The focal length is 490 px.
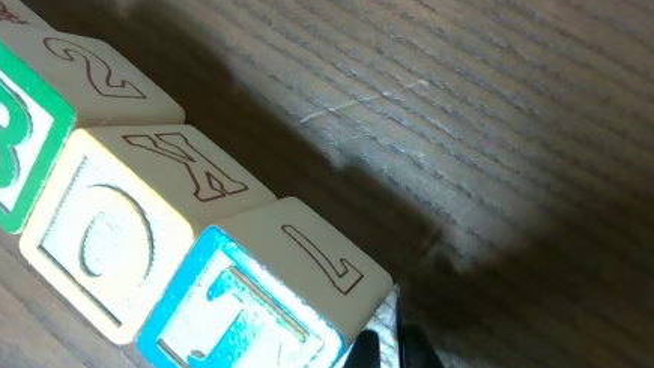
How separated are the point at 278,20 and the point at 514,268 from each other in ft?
0.23

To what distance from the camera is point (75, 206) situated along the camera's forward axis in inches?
3.58

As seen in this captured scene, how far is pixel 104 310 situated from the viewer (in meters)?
0.09

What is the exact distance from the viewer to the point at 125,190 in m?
0.09

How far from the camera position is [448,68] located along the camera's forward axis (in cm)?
9.2

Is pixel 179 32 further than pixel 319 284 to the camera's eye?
Yes

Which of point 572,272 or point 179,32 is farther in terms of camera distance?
point 179,32

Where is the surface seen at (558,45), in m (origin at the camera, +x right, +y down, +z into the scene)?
(0.042, -0.025, 0.085)

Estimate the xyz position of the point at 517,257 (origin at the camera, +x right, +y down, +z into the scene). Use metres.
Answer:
(0.037, 0.014, 0.092)

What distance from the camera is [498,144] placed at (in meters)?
0.09

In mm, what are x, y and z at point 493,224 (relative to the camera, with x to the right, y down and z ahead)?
(33, 8, 93)

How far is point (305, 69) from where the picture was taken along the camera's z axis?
0.10 metres

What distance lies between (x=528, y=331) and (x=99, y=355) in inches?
4.36

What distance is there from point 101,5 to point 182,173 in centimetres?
5.5

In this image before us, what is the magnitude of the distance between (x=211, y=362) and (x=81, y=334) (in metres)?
0.07

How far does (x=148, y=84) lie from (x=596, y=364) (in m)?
0.11

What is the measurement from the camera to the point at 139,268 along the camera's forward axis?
0.09m

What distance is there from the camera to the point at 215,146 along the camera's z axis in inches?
4.32

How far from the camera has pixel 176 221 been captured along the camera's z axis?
0.08 metres

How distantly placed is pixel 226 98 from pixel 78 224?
0.130ft

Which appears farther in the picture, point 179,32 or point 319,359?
point 179,32
